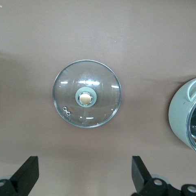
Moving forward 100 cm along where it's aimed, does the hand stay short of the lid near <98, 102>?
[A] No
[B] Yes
[A] No

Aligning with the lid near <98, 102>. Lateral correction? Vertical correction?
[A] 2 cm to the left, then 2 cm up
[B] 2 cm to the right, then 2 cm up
[B] 2 cm to the right, then 2 cm up

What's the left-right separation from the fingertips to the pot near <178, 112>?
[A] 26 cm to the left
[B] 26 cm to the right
[B] 26 cm to the right

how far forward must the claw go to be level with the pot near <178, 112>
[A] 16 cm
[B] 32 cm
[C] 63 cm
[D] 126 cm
[B] 32 cm

